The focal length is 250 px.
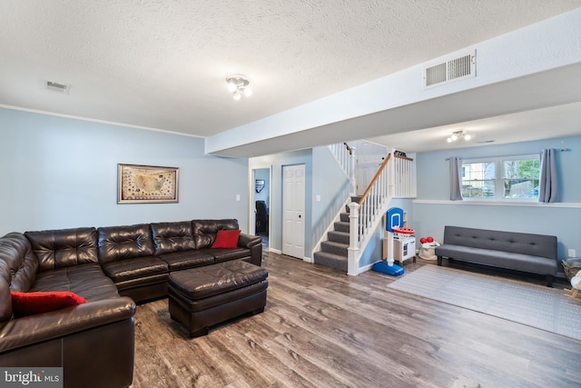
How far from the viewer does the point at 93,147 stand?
3674 mm

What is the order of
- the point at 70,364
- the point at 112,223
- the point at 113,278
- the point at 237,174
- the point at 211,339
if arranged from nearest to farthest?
the point at 70,364 → the point at 211,339 → the point at 113,278 → the point at 112,223 → the point at 237,174

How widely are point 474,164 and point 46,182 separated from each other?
754cm

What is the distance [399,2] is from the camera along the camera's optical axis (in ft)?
4.58

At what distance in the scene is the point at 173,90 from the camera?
2611 mm

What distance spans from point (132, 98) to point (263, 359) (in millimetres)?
3012

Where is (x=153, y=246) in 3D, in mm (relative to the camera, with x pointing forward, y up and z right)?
(3771, -793, -2057)

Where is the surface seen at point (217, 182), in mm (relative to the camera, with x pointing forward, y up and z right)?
(5055, 238, -1475)

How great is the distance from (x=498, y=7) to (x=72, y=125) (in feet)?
15.6

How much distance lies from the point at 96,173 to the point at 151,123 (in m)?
1.07

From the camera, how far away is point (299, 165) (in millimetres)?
5453

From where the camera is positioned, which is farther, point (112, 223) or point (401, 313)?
point (112, 223)

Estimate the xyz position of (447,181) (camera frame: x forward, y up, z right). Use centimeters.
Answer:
(569, 29, 356)

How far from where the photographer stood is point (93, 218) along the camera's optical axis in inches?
145

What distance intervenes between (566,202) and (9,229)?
331 inches

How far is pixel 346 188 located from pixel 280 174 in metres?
1.58

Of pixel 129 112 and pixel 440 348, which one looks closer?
pixel 440 348

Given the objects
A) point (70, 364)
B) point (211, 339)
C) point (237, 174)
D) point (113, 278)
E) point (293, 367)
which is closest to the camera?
point (70, 364)

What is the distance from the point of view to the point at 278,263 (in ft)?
16.7

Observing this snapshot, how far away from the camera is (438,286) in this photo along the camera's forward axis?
3887 mm

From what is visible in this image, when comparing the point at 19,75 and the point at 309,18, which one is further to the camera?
the point at 19,75

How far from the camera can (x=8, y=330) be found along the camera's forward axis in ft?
4.31

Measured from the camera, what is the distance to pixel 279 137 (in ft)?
11.2
